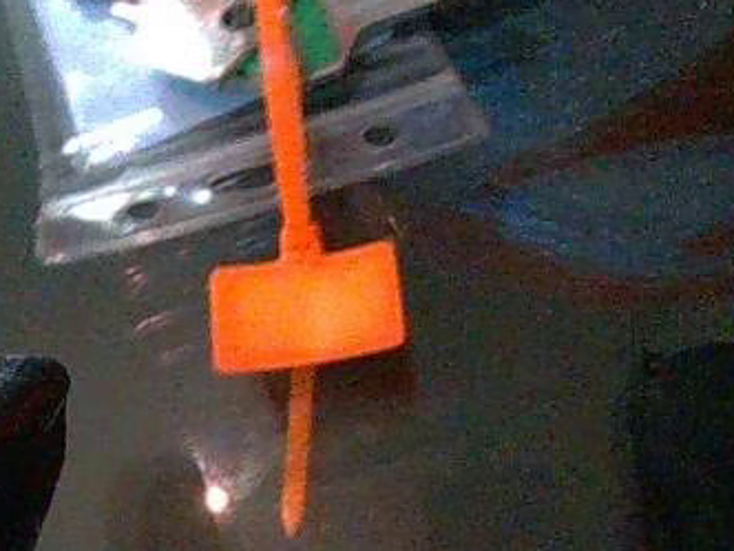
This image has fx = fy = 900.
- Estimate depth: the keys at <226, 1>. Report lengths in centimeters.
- 14.1 cm
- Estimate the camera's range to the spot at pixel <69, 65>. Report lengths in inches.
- 6.1 in
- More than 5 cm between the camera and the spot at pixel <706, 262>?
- yes
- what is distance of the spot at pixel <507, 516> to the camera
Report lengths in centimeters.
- 11.2 cm
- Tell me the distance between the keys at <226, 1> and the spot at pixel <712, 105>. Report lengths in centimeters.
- 7.5 cm
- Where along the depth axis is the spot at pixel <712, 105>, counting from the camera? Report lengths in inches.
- 5.3 in
